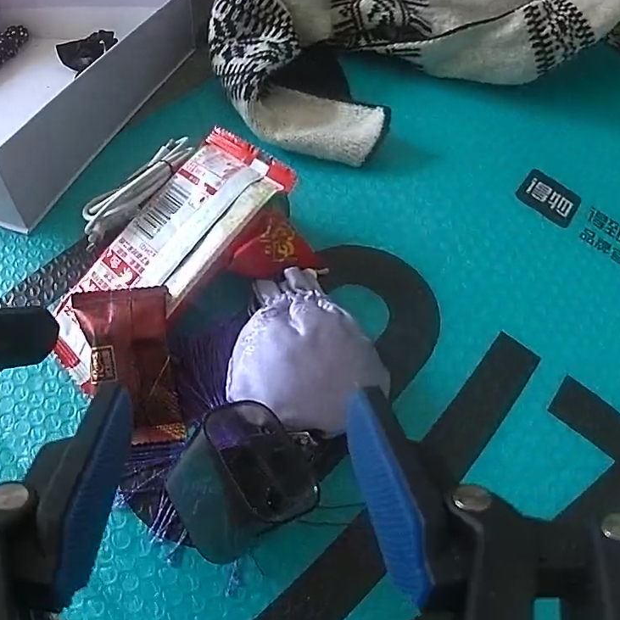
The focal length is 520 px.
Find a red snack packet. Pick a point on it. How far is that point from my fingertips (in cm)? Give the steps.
Where the fingertips would meet: pixel (241, 400), depth ≈ 12.9 cm
Red snack packet: pixel (121, 323), depth ≈ 21.8 cm
Forward = object depth - fingertip depth = 21.8 - 12.9 = 8.9 cm
Right of the fingertips ≈ -5.0 cm
Down from the fingertips ≈ -0.8 cm
Total distance = √(forward² + right² + down²) = √(8.9² + (-5.0)² + (-0.8)²) = 10.2 cm
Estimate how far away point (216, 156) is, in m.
0.257
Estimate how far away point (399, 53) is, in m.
0.351
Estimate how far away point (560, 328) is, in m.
0.227
